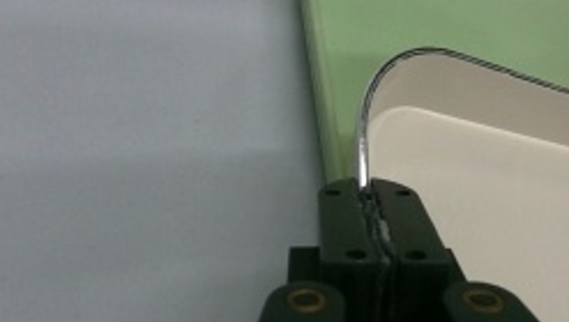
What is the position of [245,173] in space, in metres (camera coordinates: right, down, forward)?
(-0.011, 0.004, 0.141)

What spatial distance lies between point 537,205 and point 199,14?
0.435ft

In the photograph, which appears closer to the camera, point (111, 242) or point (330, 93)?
point (111, 242)

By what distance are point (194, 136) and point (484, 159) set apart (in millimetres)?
100

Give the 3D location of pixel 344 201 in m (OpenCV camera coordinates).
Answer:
(0.012, 0.008, 0.102)

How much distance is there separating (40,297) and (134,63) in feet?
0.217

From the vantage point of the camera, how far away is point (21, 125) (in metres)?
0.132

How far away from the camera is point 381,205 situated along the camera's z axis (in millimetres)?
100

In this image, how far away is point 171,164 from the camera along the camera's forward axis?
137 mm

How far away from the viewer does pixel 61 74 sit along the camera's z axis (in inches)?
5.44

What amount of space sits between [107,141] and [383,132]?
83mm

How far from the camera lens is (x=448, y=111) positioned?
0.169 metres

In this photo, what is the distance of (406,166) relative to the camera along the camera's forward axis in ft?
0.529

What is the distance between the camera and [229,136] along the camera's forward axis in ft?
0.471

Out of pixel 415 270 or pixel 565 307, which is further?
pixel 565 307

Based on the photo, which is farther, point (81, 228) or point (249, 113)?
point (249, 113)

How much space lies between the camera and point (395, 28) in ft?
0.559

